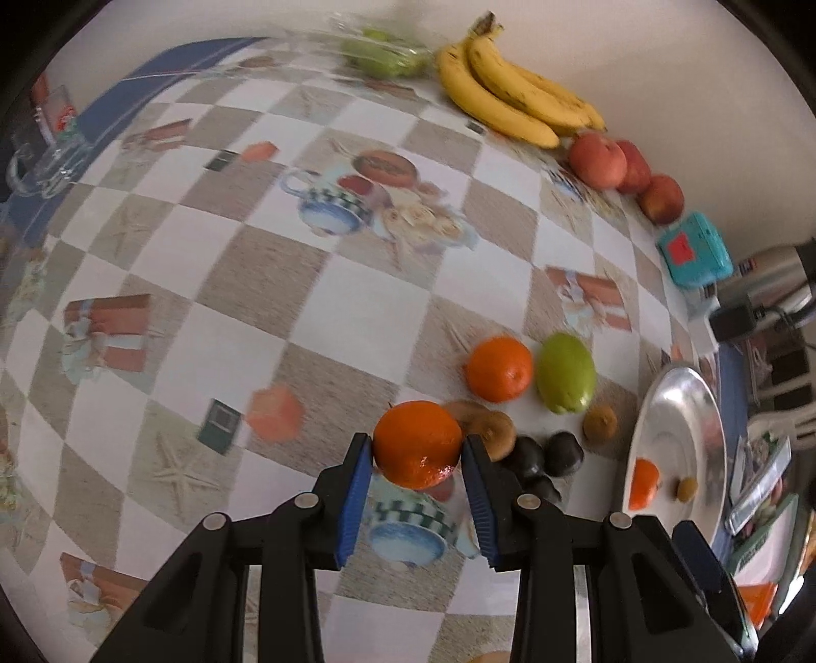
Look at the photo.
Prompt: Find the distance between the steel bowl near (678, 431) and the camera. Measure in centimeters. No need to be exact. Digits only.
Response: 23

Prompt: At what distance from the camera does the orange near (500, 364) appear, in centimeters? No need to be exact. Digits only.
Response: 16

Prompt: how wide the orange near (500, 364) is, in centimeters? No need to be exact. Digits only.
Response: 4

